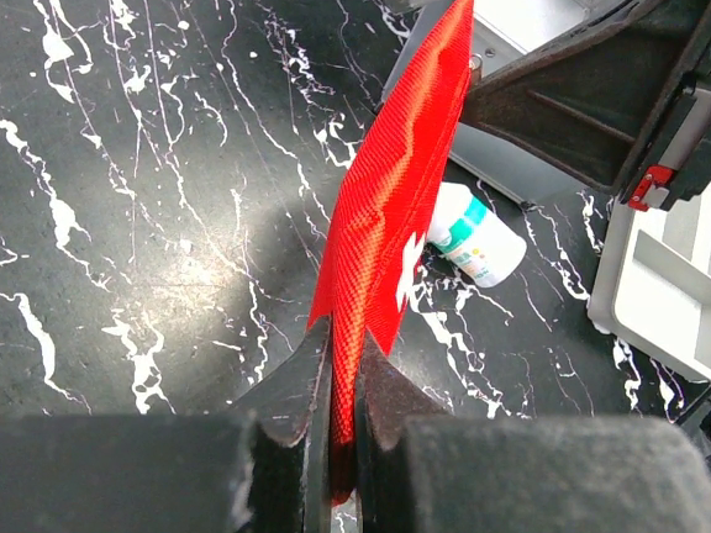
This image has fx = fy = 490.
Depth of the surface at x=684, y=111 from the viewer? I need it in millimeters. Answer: 160 millimeters
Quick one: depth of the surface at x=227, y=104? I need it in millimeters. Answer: 323 millimeters
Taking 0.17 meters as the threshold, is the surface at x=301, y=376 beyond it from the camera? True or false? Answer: false
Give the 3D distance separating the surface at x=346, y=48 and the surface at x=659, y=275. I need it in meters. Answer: 0.344 meters
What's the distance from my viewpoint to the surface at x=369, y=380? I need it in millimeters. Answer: 94 millimeters
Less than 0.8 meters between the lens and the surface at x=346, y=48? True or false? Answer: true
